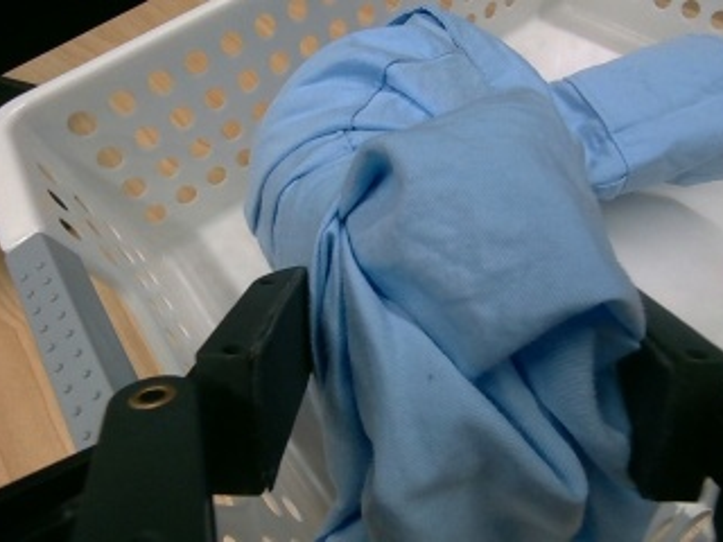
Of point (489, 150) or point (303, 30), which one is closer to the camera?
point (489, 150)

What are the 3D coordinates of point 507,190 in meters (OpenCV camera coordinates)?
(0.017, -0.009, 0.056)

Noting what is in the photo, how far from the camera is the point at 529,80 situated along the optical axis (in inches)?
5.61

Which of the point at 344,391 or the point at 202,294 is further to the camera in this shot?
the point at 202,294

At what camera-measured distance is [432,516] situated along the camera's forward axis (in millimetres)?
69

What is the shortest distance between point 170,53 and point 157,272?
0.08 meters

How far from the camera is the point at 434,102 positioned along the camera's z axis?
0.11m

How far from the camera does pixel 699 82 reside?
0.15m

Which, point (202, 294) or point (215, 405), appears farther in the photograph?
point (202, 294)

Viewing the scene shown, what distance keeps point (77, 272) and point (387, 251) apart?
9.7cm

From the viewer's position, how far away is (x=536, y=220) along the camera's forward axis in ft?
0.18

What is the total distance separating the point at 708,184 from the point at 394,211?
192 mm

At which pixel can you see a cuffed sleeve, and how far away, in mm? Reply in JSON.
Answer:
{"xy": [672, 107], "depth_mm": 153}

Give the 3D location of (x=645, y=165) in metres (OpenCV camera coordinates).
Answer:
(0.091, -0.034, 0.152)

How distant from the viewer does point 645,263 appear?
0.18 m

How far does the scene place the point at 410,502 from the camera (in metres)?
0.07

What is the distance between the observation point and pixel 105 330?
11.5 centimetres

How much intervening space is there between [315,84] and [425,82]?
26 millimetres
